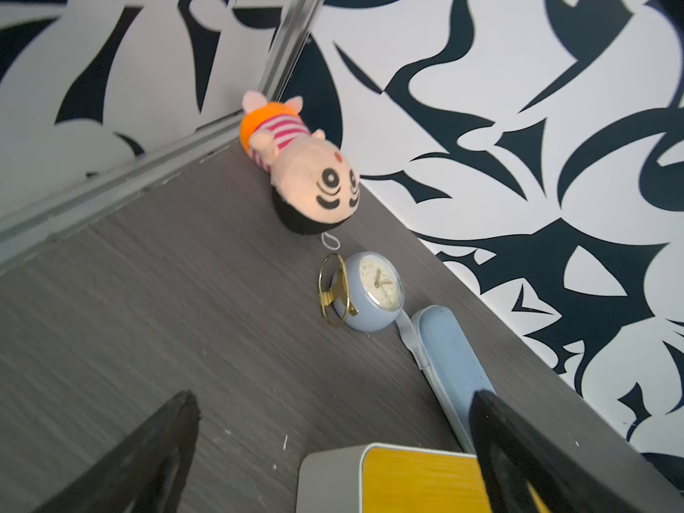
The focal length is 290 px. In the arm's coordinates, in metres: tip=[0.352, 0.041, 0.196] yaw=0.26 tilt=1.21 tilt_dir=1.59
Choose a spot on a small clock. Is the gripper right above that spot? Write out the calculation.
Small clock: pixel (365, 294)
Where the gripper would land: (199, 454)
Error right in the image ≈ 0.123 m
Error up in the image ≈ 0.137 m
Image right, in the arm's axes = (cos(yaw), sin(yaw)) = (cos(0.26), sin(0.26)) = (0.966, 0.257)
Image up, in the arm's axes = (-sin(yaw), cos(yaw)) = (-0.257, 0.966)
Move = error right × image right + error up × image up = 0.123 × (0.966, 0.257) + 0.137 × (-0.257, 0.966) = (0.084, 0.164) m
Target = tip + move = (0.352, 0.041) + (0.084, 0.164) = (0.436, 0.205) m
Distance to move = √(0.084² + 0.164²) = 0.184 m
Lined up (within 0.02 m)? 0.184 ≥ 0.02, so no
